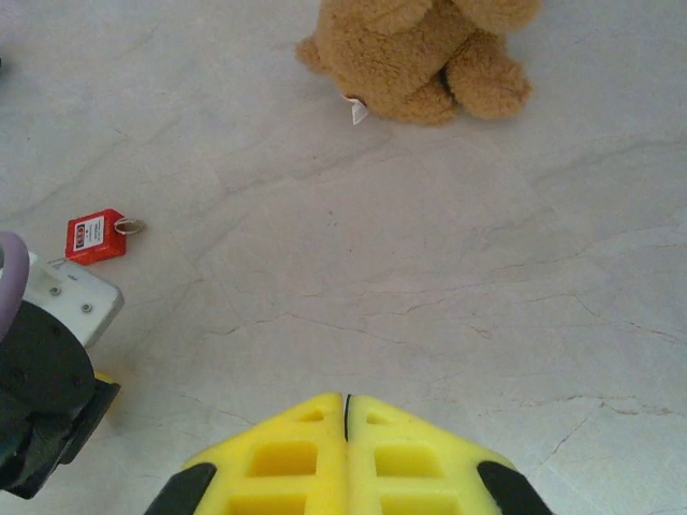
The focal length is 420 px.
Distance, point (123, 43) to point (207, 83)?
a. 5.8 cm
b. 14.0 cm
c. 21.7 cm
d. 9.0 cm
b.
For this image, is the camera closer to point (371, 336) or not, when compared with point (123, 43)?
a. No
b. Yes
b.
Work out how far point (470, 385) is from the camera's viewpoint.
a. 27.8 cm
b. 42.9 cm
c. 101.9 cm
d. 66.1 cm
a.
what depth is point (558, 246) at
a. 10.5 cm
b. 49.8 cm
c. 17.6 cm
d. 29.6 cm
d.
distance from camera to point (178, 340)?
a. 59.9 cm
b. 33.5 cm
c. 107.3 cm
d. 192.0 cm
b.
Say the depth of point (115, 298).
a. 57.1 cm
b. 124.4 cm
c. 26.2 cm
c.
